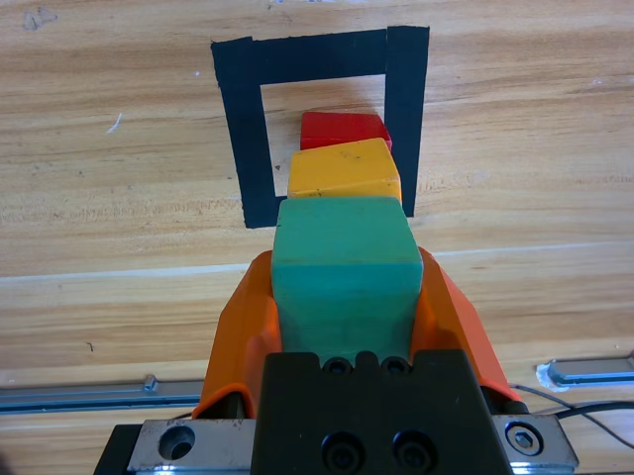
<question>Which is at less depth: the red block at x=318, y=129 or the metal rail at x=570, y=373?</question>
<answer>The red block.</answer>
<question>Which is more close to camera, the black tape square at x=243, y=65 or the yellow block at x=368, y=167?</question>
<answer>The yellow block.</answer>
